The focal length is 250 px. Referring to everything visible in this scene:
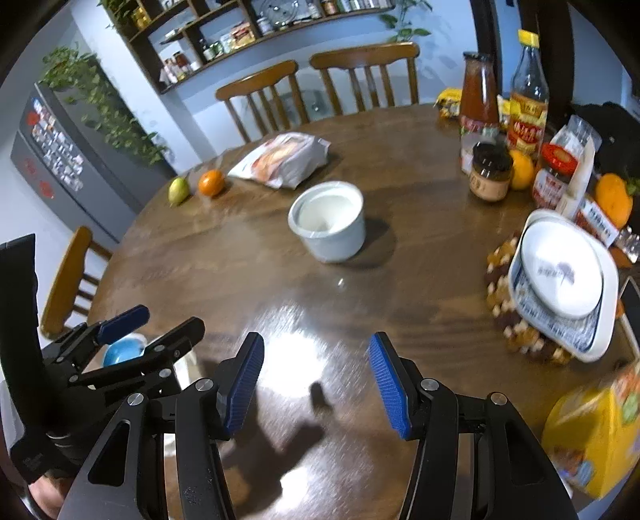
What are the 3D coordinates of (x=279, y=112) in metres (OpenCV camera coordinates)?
(-0.192, -0.805, 1.029)

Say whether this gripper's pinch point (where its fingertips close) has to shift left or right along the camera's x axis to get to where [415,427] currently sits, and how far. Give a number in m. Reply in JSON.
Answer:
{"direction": "right", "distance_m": 0.030}

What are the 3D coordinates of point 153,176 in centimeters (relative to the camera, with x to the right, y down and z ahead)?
(-102.7, -60.7, 120.3)

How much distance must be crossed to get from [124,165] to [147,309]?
1383 mm

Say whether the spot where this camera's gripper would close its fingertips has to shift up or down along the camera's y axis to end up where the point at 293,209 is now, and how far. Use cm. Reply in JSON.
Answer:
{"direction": "up", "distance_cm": 11.1}

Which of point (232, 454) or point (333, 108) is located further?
point (333, 108)

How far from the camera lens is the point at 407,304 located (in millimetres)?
244

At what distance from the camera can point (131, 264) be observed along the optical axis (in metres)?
0.481

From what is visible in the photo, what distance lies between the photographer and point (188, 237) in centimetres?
44.0

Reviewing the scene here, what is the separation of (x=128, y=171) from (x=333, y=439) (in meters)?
1.551

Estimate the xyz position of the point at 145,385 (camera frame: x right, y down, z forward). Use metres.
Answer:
(-0.082, 0.054, 0.088)

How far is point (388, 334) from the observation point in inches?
9.20

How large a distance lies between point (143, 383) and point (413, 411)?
11.9 cm

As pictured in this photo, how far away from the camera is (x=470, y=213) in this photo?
10.81 inches

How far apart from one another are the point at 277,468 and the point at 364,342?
161 millimetres

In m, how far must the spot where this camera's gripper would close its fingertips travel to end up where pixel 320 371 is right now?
0.122

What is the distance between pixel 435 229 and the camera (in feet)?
0.915

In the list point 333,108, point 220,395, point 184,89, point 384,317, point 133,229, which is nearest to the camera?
point 220,395

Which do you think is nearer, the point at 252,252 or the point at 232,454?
the point at 232,454

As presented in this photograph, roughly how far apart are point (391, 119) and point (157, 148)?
139.5 centimetres

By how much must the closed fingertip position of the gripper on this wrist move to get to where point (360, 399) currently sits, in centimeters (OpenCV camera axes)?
(3.9, 8.1, 7.9)

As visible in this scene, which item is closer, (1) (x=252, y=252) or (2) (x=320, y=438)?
(2) (x=320, y=438)

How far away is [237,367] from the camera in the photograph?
0.294 feet

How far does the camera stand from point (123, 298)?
0.423 m

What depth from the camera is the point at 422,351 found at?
21.4 cm

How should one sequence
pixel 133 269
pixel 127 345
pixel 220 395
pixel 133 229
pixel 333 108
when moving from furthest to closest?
1. pixel 333 108
2. pixel 133 229
3. pixel 133 269
4. pixel 127 345
5. pixel 220 395

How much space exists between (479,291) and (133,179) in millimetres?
1593
